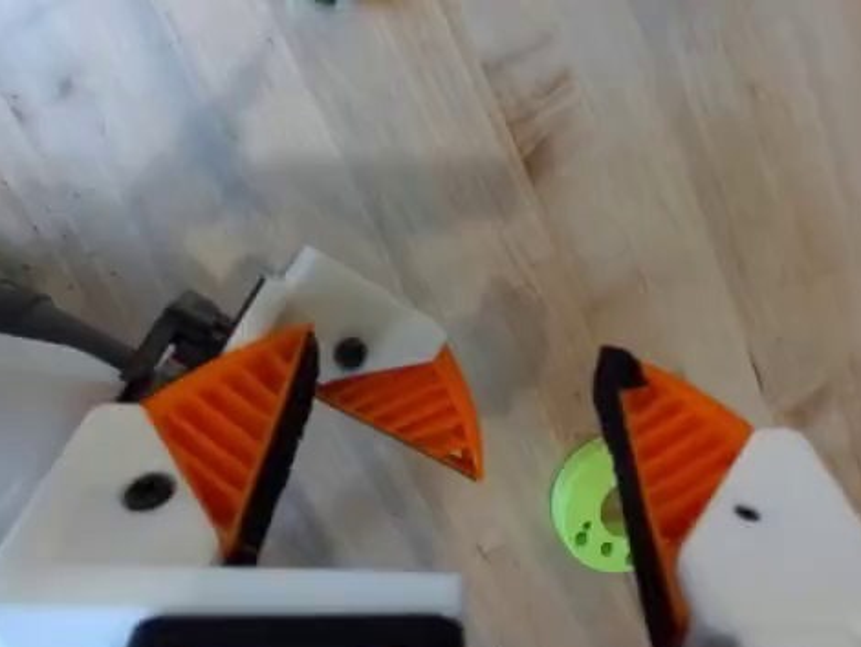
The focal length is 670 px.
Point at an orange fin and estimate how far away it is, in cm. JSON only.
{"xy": [409, 402], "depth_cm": 22.6}
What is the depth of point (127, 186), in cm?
34.6
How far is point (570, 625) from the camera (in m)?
0.444
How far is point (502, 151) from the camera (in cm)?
37.7
